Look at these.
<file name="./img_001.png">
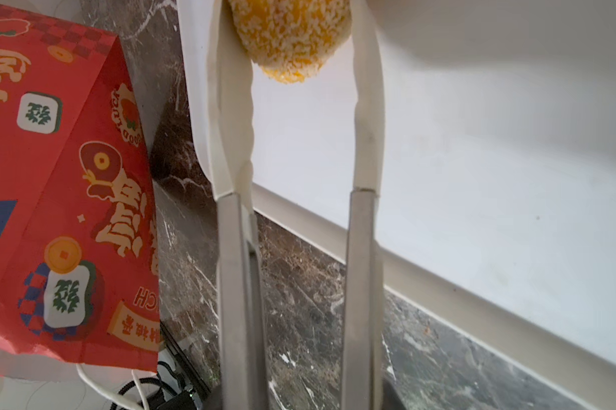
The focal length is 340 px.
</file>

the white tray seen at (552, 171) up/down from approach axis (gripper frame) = 47 mm up.
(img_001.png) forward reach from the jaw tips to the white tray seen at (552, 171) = 45 mm.
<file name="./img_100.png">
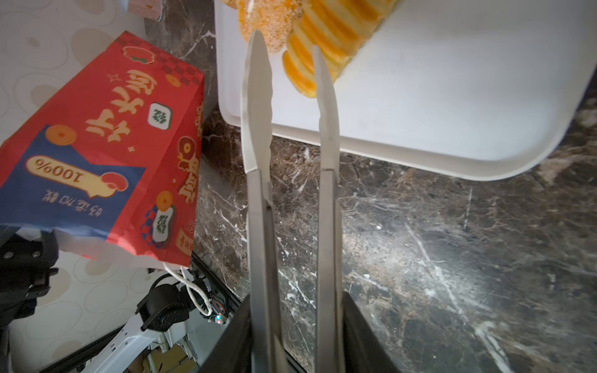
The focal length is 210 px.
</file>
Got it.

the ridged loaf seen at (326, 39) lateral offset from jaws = 25 mm right.
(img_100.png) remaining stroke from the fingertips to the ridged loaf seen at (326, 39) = 143 mm.
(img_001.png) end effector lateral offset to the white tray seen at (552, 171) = 86 mm right.
